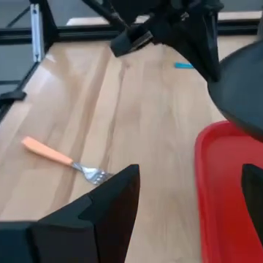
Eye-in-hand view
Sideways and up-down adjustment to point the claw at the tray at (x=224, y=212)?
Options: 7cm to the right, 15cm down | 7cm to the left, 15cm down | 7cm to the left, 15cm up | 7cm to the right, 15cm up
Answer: 7cm to the right, 15cm down
